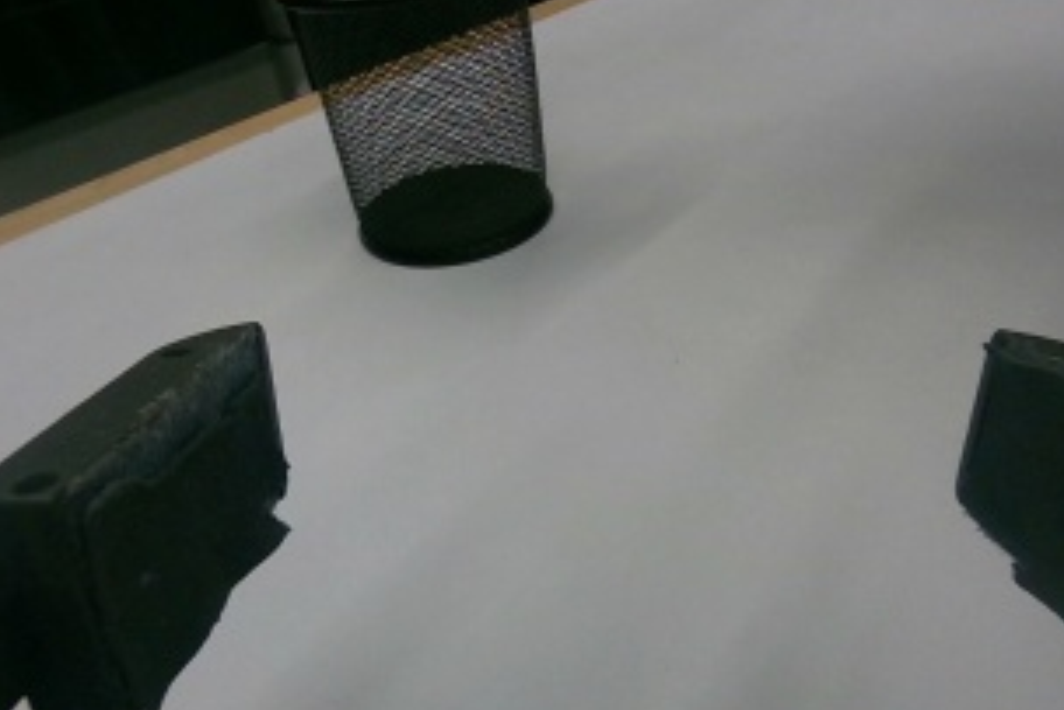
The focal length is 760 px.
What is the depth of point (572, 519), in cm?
19.2
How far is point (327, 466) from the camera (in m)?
0.216
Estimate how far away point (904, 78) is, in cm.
40.8
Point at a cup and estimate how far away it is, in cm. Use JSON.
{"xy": [414, 36], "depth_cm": 24.7}
